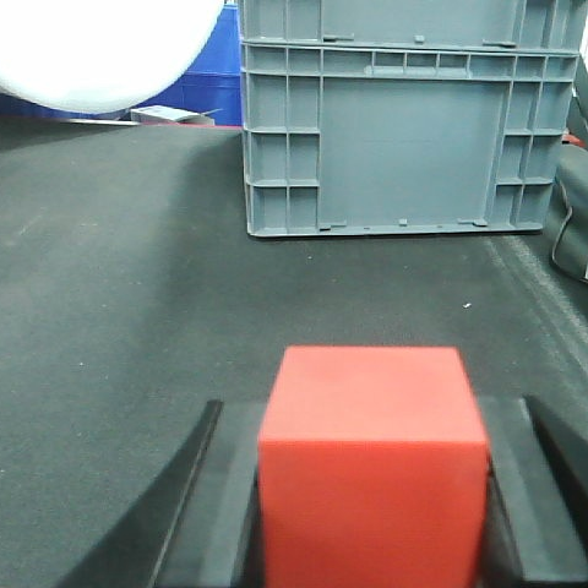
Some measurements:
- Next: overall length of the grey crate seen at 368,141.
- ~396 millimetres
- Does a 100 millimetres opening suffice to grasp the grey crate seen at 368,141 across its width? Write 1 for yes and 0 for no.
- 0
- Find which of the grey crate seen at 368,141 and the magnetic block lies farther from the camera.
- the grey crate
